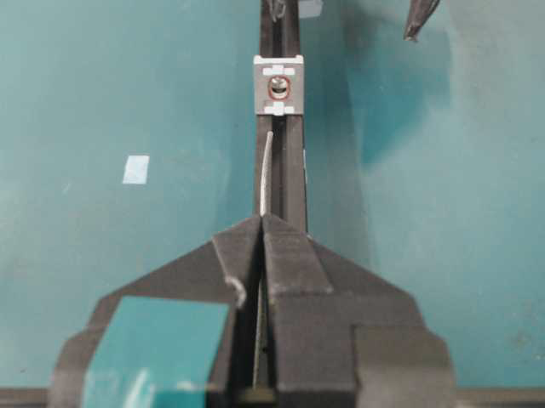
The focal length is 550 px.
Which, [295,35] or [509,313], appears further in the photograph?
[295,35]

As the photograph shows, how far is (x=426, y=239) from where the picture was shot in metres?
0.237

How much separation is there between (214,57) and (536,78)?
177 mm

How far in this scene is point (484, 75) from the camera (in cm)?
30.1

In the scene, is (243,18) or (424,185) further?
(243,18)

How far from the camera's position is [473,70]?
0.303m

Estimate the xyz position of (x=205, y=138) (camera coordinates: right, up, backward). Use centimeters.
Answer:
(-3.1, 3.6, -27.4)

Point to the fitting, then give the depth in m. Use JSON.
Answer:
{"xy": [278, 105], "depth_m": 0.226}

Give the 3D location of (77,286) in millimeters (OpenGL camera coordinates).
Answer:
(-78, -30, -225)

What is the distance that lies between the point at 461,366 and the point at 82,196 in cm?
17.6

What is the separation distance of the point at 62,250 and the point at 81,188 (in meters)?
0.034

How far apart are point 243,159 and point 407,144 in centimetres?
8.1

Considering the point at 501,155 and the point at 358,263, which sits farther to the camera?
the point at 501,155

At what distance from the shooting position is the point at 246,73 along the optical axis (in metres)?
0.304

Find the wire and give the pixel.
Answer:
(266, 170)

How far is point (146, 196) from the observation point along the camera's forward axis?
0.253m

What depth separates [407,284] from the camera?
22.4 cm

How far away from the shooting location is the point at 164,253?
0.767ft

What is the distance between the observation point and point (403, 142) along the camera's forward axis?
0.272m
